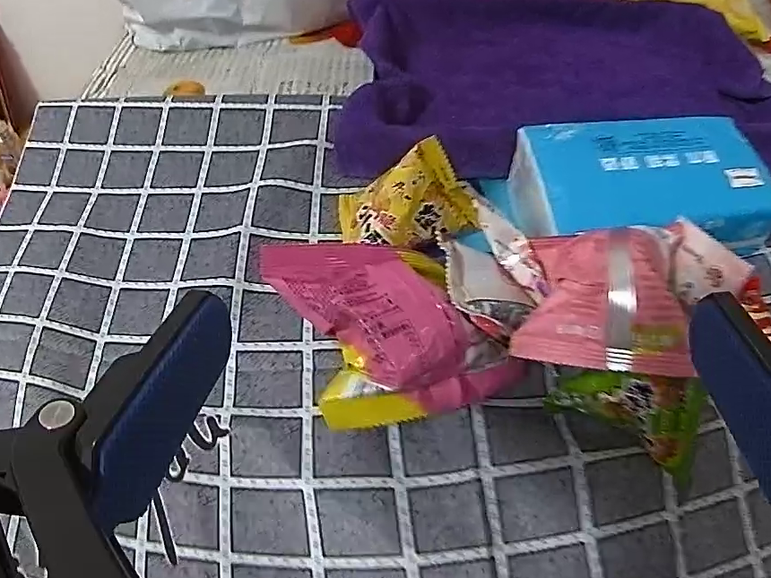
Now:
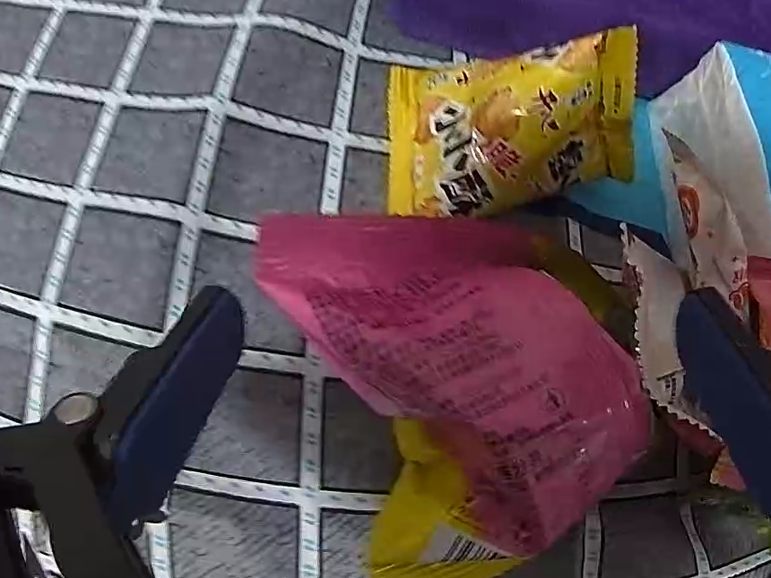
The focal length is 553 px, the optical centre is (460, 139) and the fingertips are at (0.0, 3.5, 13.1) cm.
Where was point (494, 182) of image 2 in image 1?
[386, 234]
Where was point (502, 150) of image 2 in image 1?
[385, 216]
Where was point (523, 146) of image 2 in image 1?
[395, 212]
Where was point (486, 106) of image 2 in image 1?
[375, 197]
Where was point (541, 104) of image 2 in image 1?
[397, 188]
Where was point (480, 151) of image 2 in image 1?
[375, 220]
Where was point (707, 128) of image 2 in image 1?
[523, 180]
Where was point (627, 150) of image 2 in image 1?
[472, 206]
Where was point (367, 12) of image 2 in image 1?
[322, 169]
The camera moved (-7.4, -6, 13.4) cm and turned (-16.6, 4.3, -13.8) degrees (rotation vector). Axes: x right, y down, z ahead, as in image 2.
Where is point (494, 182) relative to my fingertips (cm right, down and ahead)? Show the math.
Match in image 1: (386, 234)
Lens distortion: small
Corrected for the turn = (386, 234) rotated by (16.6, -4.3, 13.8) degrees = (342, 48)
Disparity in x = 342 − 494 = -152 px
Pixels from centre = 342 − 460 = -118 px
Depth = (focal length × move right − pixels from centre × move ahead) / disparity = (553 × (-7.4) − (-118) × 13.4) / (-152) = (-4092.2 − (-1581.2)) / (-152) = -2511 / (-152) = 16.5 cm
Right of the camera = (x − centre x) × depth / focal length = (494 − 460) × 16.5 / 553 = 1.0 cm
Down from the camera = (y − centre y) × depth / focal length = (182 − 139) × 16.5 / 553 = 1.3 cm
Offset = (right, down, depth) − fingertips = (1.0, 1.3, 16.5) − (0.0, 3.5, 13.1) = (1.0, -2.2, 3.4) cm
Is that point where the fingertips would close? no
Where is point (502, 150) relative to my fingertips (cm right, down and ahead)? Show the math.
Match in image 1: (385, 216)
Lens distortion: small
Corrected for the turn = (385, 216) rotated by (16.6, -4.3, 13.8) degrees = (345, 30)
Disparity in x = 345 − 502 = -157 px
Pixels from centre = 345 − 460 = -115 px
Depth = (focal length × move right − pixels from centre × move ahead) / disparity = (553 × (-7.4) − (-115) × 13.4) / (-157) = (-4092.2 − (-1541)) / (-157) = -2551.2 / (-157) = 16.2 cm
Right of the camera = (x − centre x) × depth / focal length = (502 − 460) × 16.2 / 553 = 1.2 cm
Down from the camera = (y − centre y) × depth / focal length = (150 − 139) × 16.2 / 553 = 0.3 cm
Offset = (right, down, depth) − fingertips = (1.2, 0.3, 16.2) − (0.0, 3.5, 13.1) = (1.2, -3.2, 3.1) cm
Is that point where the fingertips would close? no
